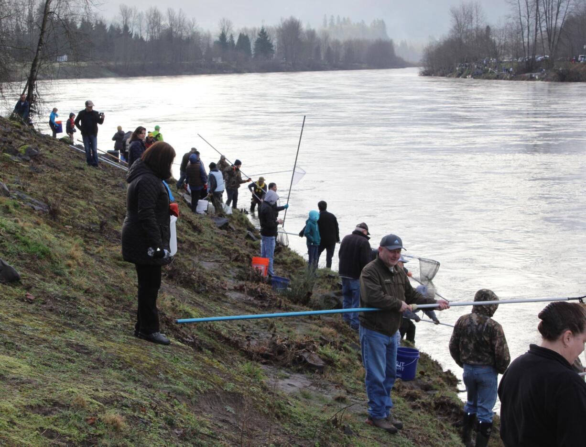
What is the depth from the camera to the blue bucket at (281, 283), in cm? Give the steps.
Edge pixels: (270, 282), (289, 282)
Real span parallel to the image plane: about 31.8 cm
Apparent span = 289 - 270 = 19 px
Focal length: about 680 px
Depth = focal length * real span / apparent span = 680 * 31.8 / 19 = 1138.1 cm
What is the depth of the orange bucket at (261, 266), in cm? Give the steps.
Edge pixels: (263, 257), (263, 276)
Real span parallel to the image plane: about 34.0 cm
Apparent span = 276 - 257 = 19 px
Depth = focal length * real span / apparent span = 680 * 34.0 / 19 = 1216.8 cm
